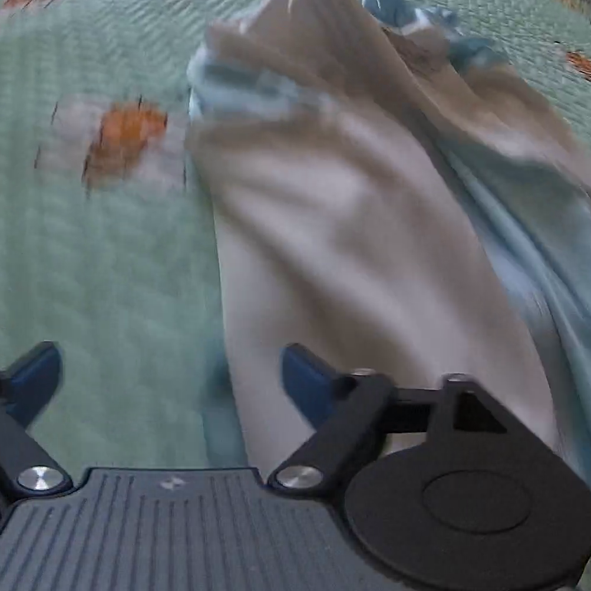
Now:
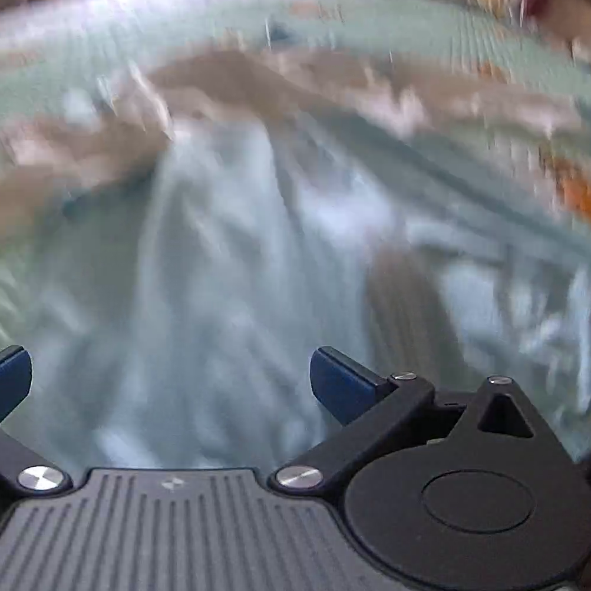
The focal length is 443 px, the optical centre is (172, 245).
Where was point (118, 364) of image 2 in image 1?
hidden
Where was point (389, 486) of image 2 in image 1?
on the gripper
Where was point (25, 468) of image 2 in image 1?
on the gripper
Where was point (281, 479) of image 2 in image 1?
on the gripper
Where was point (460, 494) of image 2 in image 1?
on the gripper
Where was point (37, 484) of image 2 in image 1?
on the gripper
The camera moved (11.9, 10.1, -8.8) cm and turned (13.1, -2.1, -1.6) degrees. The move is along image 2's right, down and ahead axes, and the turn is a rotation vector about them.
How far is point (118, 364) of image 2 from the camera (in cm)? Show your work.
Same point in image 1: hidden, so can't triangulate
Depth ≈ 19.1 cm
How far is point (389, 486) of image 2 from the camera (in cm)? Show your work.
Same point in image 1: it moves with the camera, so can't triangulate
Depth ≈ 5.6 cm
